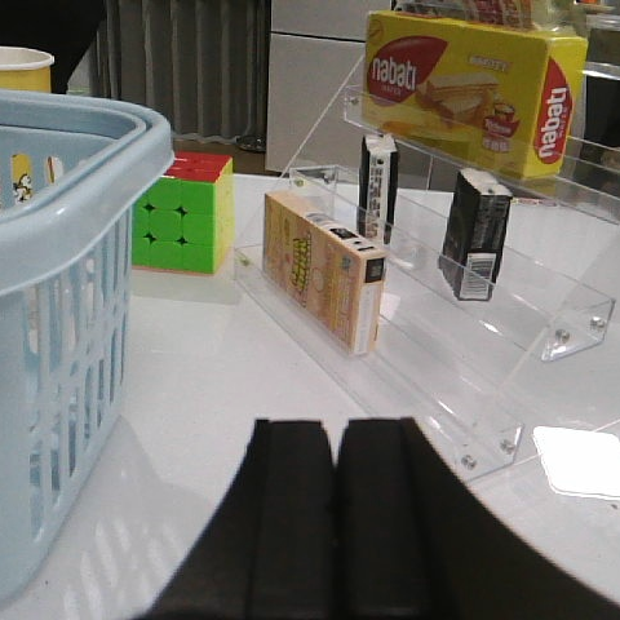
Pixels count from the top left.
Prompt: Trimming a strip off just one side edge, which side, right or left, would you crop to cut out the similar dark pack but keep the tissue? Format: JSON
Response: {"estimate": "left"}

Prompt: The tissue would end up on which side, right or left, if the picture were turned through 180°? Format: JSON
Response: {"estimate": "left"}

